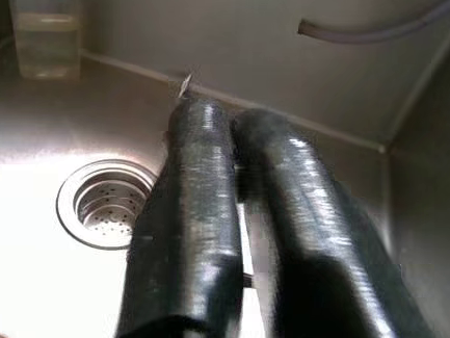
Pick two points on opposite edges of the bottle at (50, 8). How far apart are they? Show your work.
Real size: about 7.9 cm
Edges: (11, 14), (79, 5)
Size in pixels = sqrt((79 - 11)^2 + (14 - 5)^2) = 69 px
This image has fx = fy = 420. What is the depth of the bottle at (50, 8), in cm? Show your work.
Distance = focal length * real size / size in pixels = 420 * 7.9 / 69 = 48.1 cm
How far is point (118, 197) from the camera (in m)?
0.415
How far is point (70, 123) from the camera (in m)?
0.478
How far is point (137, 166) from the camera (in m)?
0.439
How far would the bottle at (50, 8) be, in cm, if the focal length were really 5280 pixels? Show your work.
Distance = focal length * real size / size in pixels = 5280 * 7.9 / 69 = 604.5 cm
